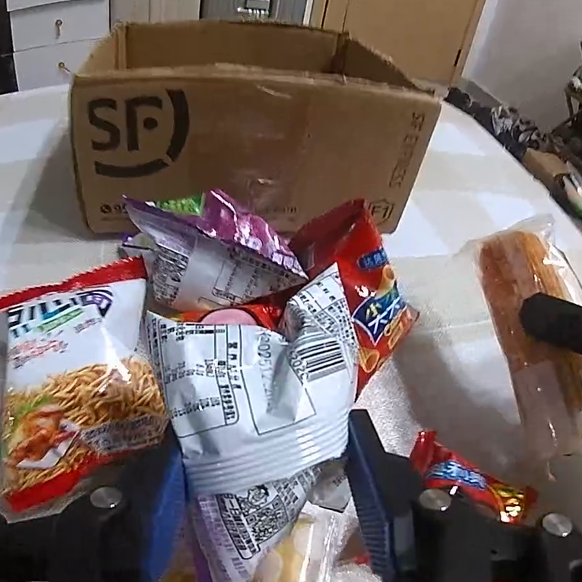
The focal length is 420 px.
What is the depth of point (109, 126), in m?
0.216
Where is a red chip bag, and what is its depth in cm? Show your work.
Pixel: (346, 237)
Edges: (324, 214), (388, 356)
Size in the image = √((388 - 324)² + (356 - 214)²) = 156 px
Physical size ≈ 8.0 cm
Distance = focal length · physical size / size in the image = 420 · 8.0 / 156 = 21.5 cm
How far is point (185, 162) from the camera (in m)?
0.245
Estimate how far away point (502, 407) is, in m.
0.238
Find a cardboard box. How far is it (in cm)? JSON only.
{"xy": [296, 119], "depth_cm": 23.3}
